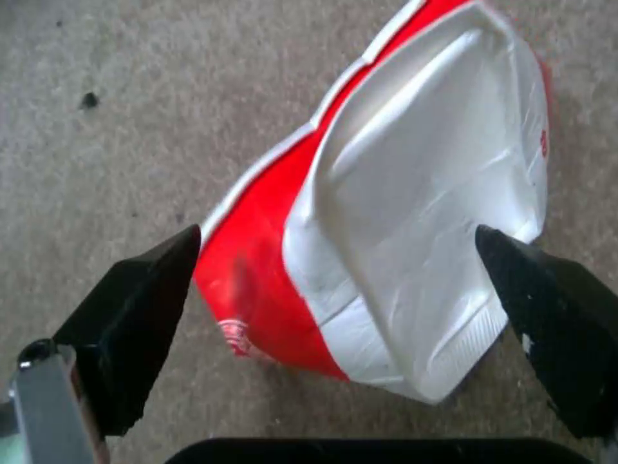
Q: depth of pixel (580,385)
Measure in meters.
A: 0.076
